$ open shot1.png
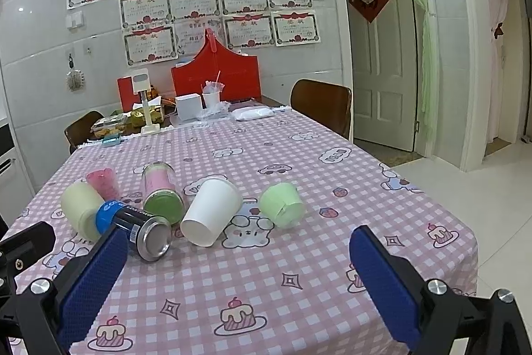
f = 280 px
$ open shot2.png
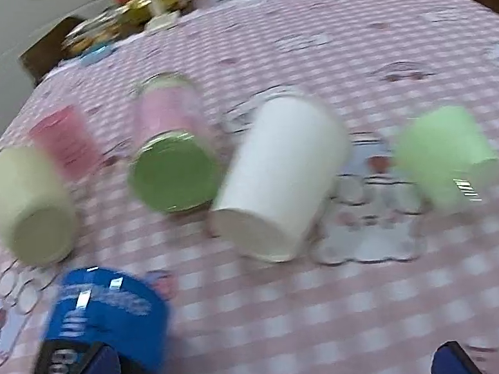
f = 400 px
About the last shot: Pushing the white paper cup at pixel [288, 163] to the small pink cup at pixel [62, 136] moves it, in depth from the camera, farther
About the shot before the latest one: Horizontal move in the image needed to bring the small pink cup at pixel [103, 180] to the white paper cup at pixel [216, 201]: right.
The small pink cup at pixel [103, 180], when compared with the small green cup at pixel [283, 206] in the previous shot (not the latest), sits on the left.
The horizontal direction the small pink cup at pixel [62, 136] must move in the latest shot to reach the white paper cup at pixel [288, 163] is right.
